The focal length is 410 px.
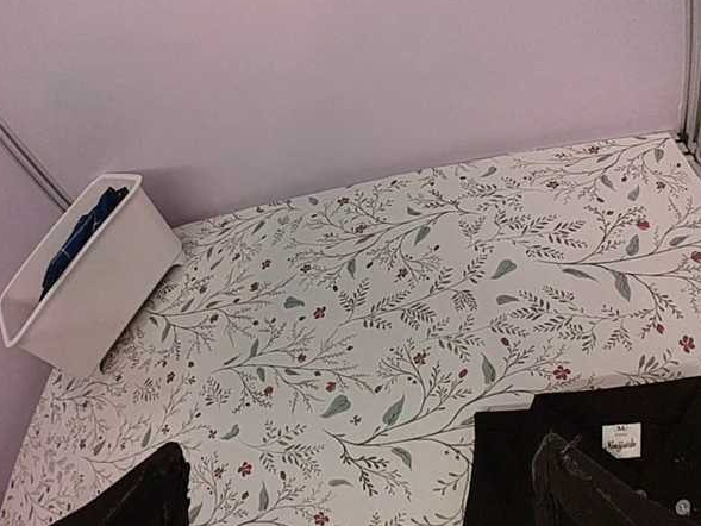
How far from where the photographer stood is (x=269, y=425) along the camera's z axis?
15.87 inches

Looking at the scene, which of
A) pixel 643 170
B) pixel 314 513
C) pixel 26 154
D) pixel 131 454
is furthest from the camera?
pixel 26 154

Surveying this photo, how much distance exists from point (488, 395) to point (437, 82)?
0.38 m

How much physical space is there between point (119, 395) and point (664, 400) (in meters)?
0.67

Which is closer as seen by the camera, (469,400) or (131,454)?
(469,400)

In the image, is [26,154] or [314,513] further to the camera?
[26,154]

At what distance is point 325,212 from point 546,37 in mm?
393

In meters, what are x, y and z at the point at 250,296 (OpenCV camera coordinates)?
(-0.138, 0.047, 0.547)

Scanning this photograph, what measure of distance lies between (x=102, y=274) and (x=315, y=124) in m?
0.39

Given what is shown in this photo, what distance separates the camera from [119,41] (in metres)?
0.48

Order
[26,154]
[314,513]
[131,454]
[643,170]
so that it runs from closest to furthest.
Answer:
1. [314,513]
2. [643,170]
3. [131,454]
4. [26,154]

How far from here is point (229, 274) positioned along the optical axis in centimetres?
59.8

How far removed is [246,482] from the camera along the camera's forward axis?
1.207 ft

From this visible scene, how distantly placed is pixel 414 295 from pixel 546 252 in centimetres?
15.3

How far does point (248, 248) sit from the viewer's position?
2.031ft

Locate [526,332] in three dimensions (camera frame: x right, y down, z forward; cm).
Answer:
(16.7, 6.6, 35.7)

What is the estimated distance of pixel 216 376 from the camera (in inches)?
18.77

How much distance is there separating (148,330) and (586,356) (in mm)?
607

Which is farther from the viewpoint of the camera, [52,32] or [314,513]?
[52,32]

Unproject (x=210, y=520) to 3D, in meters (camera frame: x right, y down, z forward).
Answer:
(-0.148, 0.271, 0.350)

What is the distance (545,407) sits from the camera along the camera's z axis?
0.28m

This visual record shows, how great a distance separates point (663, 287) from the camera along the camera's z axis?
31.7 centimetres

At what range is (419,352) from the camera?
39.2 centimetres
